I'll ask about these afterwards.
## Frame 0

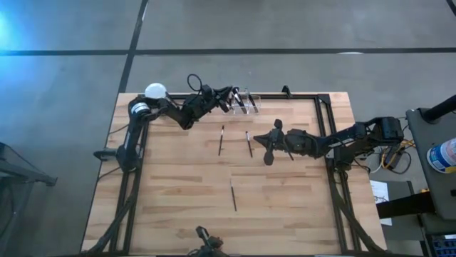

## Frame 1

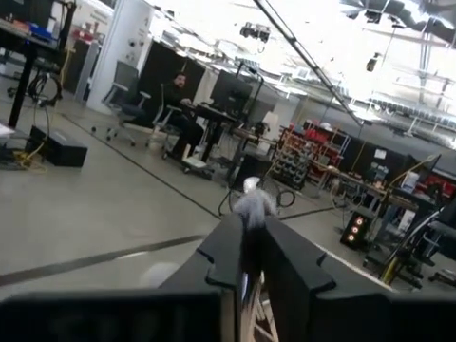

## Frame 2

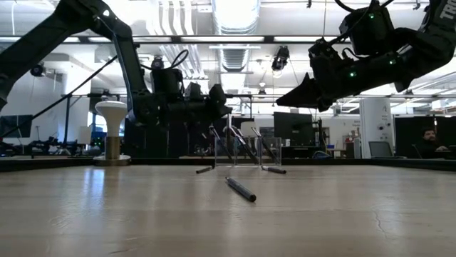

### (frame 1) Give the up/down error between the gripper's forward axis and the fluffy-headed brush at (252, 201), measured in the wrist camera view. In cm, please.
1.0 centimetres up

